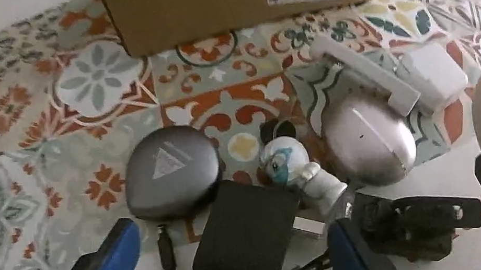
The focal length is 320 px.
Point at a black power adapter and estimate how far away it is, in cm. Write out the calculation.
Location: (248, 240)
Edge pixels: (206, 222), (287, 248)
Size in pixels = √((287 - 206)² + (248 - 222)²) = 85 px
True size ≈ 4.1 cm
Depth = focal length · true size / size in pixels = 320 · 4.1 / 85 = 15.4 cm
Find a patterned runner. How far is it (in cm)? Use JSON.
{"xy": [28, 120], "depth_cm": 22.7}
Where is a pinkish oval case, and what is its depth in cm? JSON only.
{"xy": [368, 141], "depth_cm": 16.8}
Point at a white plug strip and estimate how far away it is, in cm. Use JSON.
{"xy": [368, 73], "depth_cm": 17.8}
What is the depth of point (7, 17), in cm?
31.9
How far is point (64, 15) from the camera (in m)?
0.298
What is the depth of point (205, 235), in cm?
15.0
